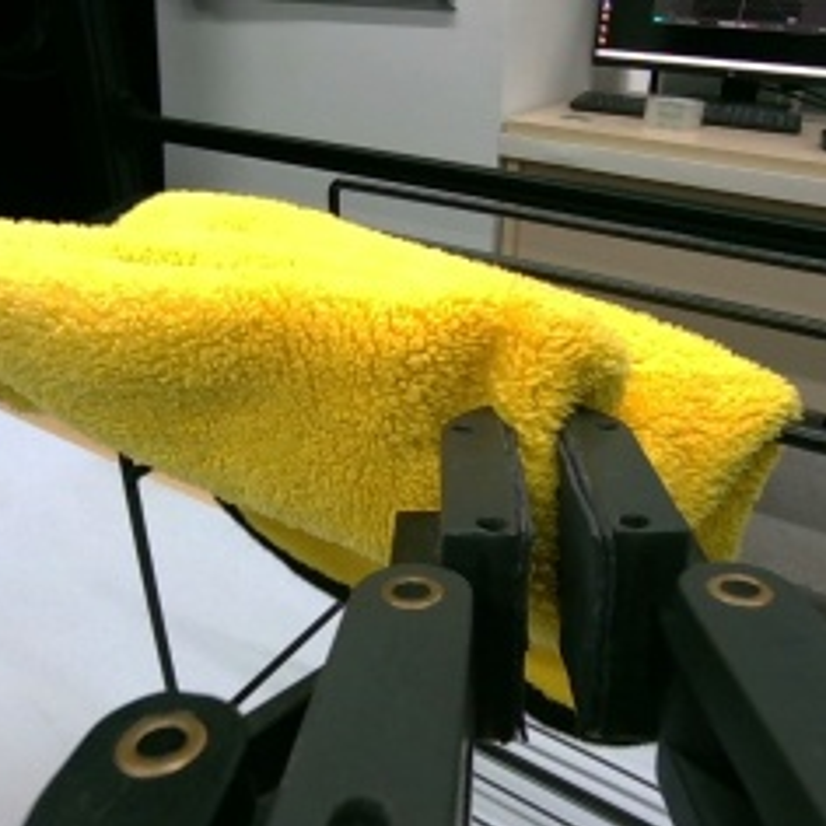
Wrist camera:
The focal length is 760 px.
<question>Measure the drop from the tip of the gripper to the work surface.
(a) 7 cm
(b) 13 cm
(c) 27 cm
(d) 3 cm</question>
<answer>(c)</answer>
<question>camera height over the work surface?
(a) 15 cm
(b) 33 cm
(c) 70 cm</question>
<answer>(b)</answer>
